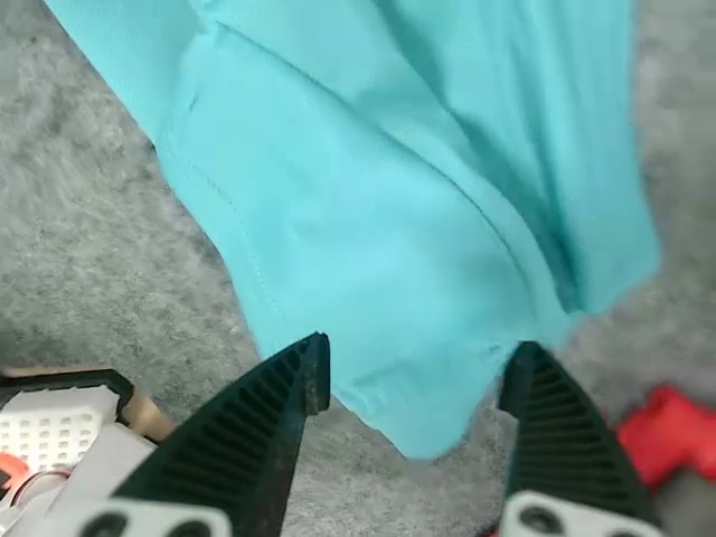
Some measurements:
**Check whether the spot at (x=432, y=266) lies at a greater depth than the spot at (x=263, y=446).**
yes

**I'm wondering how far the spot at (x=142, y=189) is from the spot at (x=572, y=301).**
roughly 17 centimeters

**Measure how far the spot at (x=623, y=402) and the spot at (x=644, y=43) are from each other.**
roughly 15 centimeters

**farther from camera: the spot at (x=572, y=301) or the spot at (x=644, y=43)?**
the spot at (x=572, y=301)

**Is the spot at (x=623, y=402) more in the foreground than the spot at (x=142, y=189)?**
no

